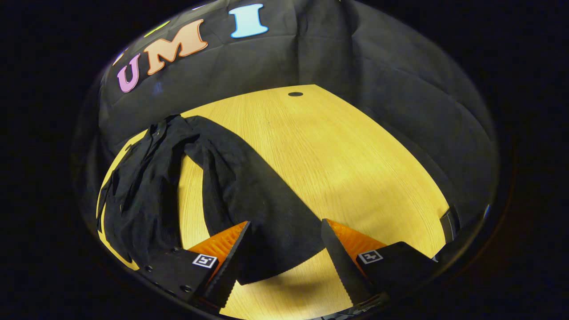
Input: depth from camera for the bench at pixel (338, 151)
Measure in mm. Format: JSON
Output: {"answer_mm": 223}
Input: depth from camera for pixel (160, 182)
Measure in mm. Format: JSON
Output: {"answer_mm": 164}
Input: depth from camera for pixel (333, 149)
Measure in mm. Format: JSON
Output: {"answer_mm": 227}
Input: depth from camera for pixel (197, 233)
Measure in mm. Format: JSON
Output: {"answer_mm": 148}
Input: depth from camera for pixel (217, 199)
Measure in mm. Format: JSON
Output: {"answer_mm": 170}
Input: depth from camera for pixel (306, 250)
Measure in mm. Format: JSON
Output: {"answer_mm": 130}
